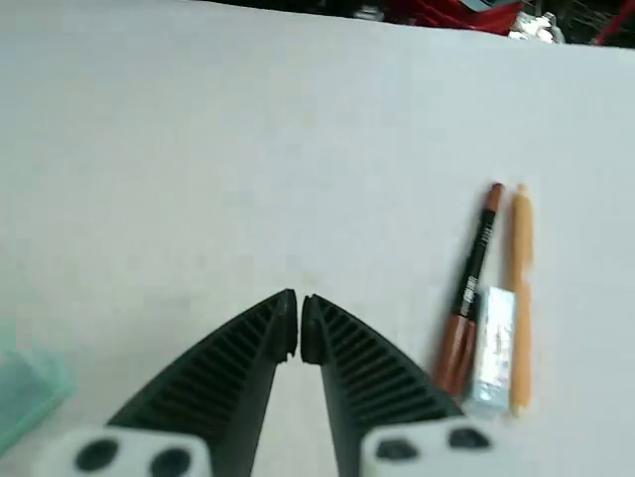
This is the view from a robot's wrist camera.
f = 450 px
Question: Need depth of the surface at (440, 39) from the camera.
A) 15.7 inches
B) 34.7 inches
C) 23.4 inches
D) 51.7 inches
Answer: A)

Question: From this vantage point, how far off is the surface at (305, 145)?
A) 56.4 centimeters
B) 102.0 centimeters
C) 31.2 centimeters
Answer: C)

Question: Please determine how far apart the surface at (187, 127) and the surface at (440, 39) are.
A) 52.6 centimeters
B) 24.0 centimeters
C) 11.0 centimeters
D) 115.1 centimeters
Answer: B)

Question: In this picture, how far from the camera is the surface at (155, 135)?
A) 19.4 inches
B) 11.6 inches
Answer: B)

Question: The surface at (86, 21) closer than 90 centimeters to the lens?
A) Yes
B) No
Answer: A)

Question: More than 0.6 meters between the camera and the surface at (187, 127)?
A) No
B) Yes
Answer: A)

